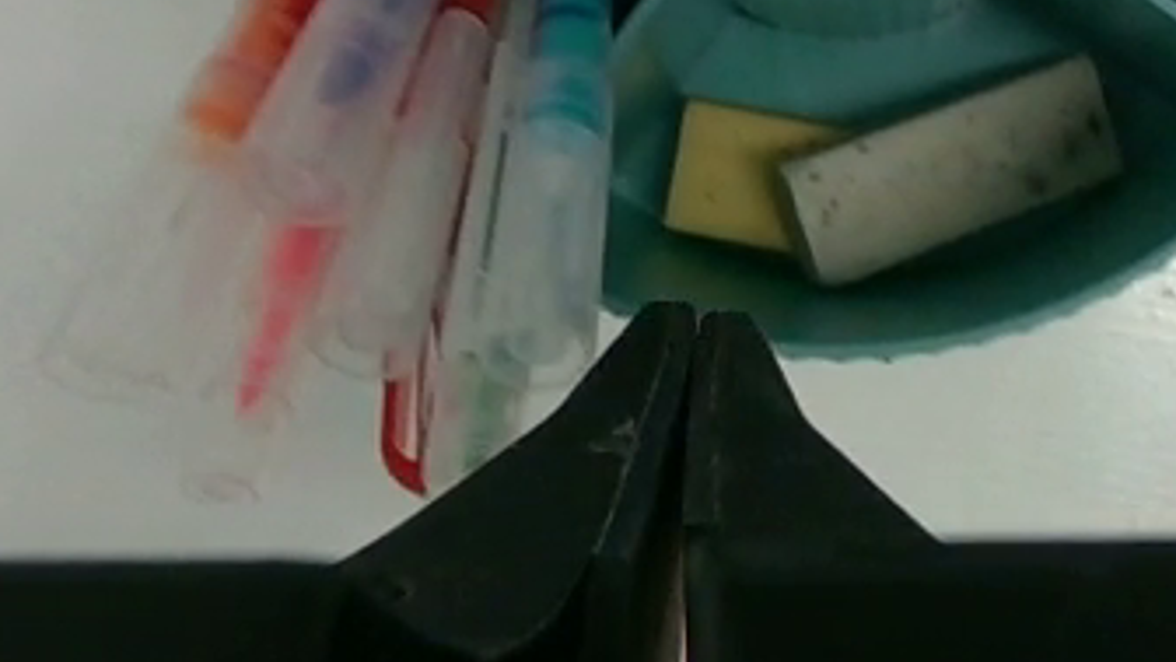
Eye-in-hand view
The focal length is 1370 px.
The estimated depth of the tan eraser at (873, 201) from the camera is 213 millimeters.
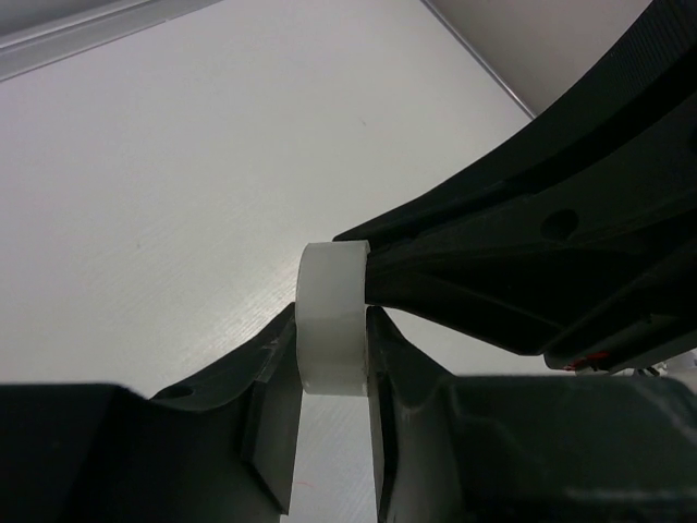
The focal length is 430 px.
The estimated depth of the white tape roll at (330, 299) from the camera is 127 millimeters.
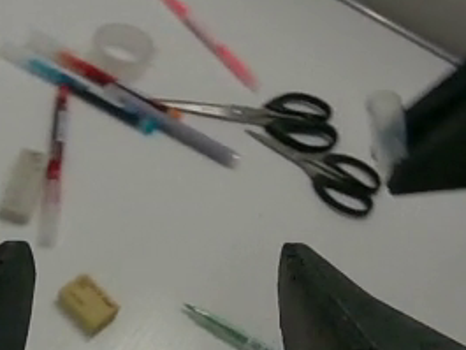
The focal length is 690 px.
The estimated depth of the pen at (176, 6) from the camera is 638 millimeters.
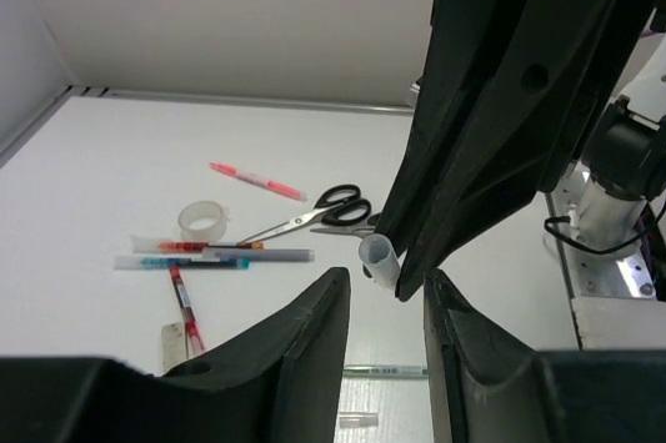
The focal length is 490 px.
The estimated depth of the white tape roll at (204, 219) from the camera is 566 millimeters.
